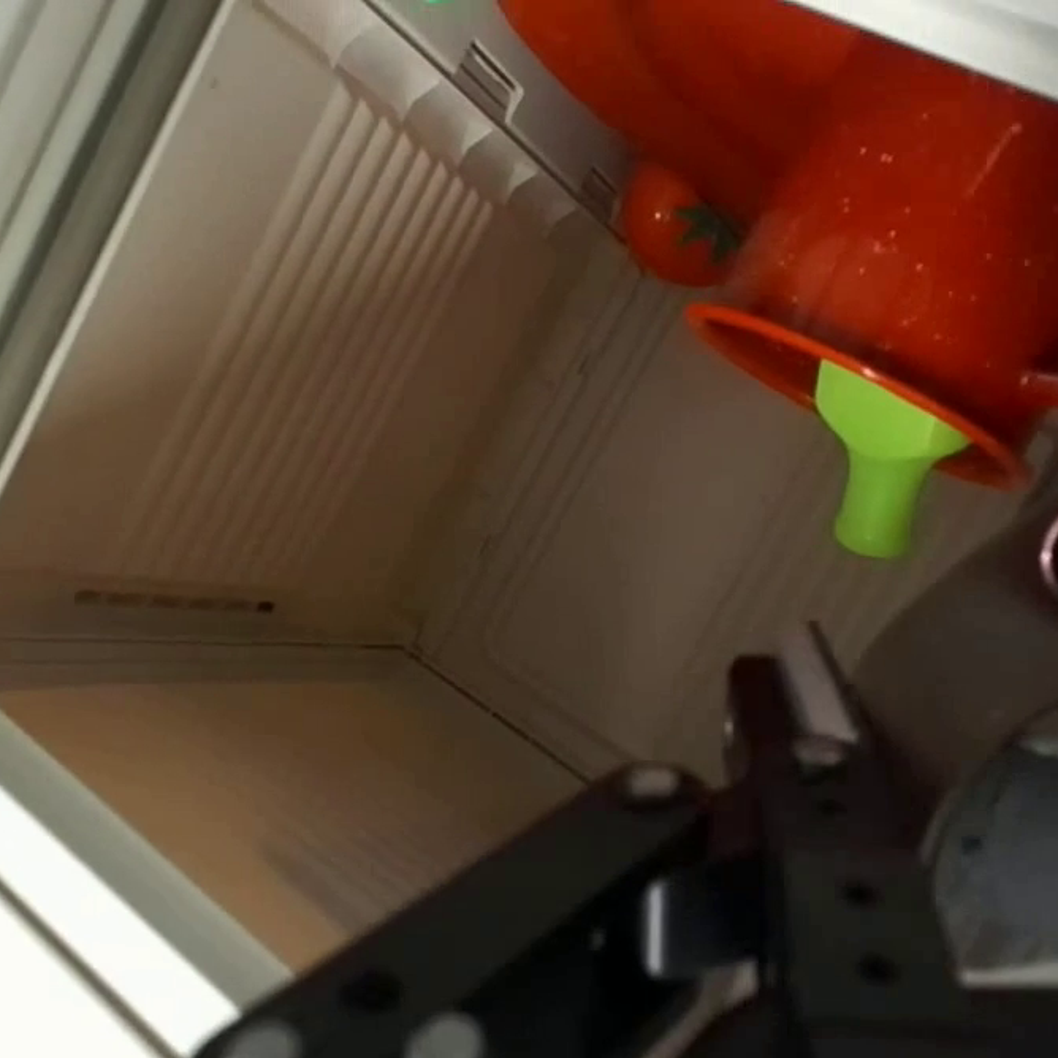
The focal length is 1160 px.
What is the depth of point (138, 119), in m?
0.243
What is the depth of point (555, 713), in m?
0.526
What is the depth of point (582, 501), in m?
0.528
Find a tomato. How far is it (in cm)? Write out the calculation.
Pixel: (680, 235)
Edge pixels: (638, 263), (701, 200)
Apparent size = sqrt((701 - 638)^2 + (263 - 200)^2) = 89 px
Real size ≈ 3.8 cm
Distance = focal length * real size / apparent size = 1160 * 3.8 / 89 = 49.5 cm
